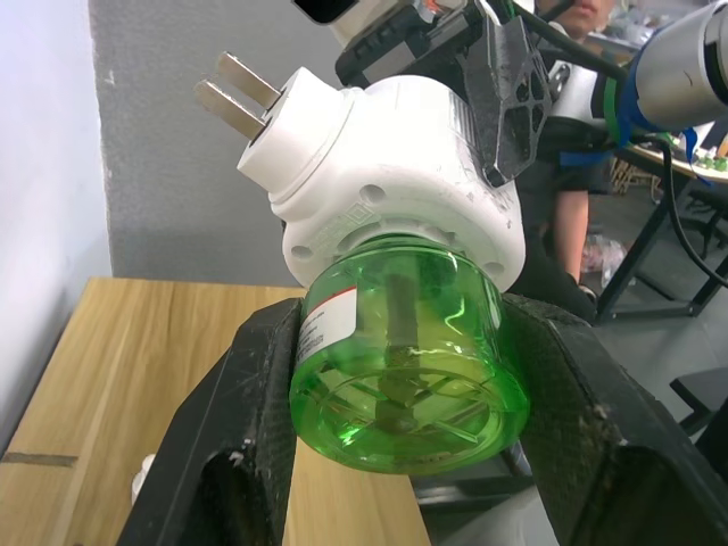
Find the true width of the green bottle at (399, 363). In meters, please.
The green bottle at (399, 363) measures 0.037 meters across.

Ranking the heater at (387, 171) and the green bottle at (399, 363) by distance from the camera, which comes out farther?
Looking at the heater at (387, 171) and the green bottle at (399, 363), the one further back is the heater.

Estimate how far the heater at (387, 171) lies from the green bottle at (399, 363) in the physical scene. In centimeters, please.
A string stretched from the green bottle at (399, 363) to the heater at (387, 171) would measure 4.1 centimeters.

